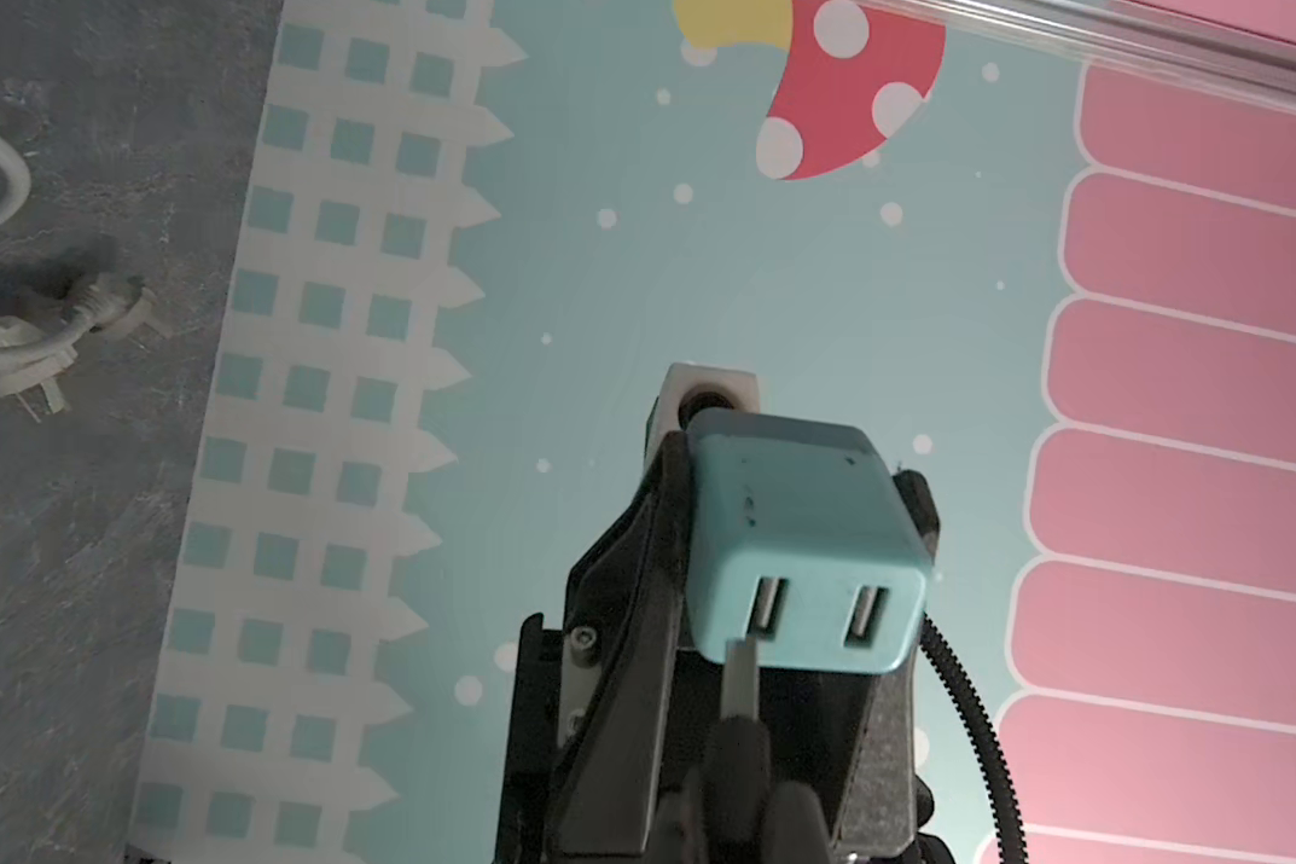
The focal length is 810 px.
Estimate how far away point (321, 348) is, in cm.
62.1
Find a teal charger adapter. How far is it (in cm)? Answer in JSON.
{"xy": [809, 568], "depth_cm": 14.1}
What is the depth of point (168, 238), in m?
0.47
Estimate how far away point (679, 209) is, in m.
0.66
